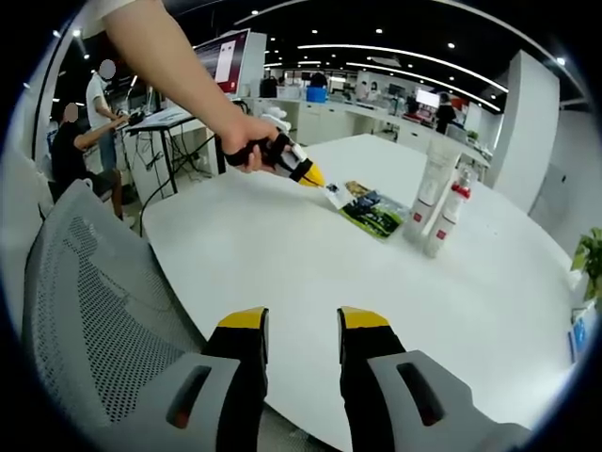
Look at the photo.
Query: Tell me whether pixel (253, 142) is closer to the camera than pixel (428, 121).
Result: yes
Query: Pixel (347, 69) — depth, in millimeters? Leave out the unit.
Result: 4420
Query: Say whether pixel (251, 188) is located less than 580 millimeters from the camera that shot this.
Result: yes
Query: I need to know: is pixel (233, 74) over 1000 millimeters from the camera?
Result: no
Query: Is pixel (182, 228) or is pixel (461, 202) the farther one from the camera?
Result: pixel (182, 228)
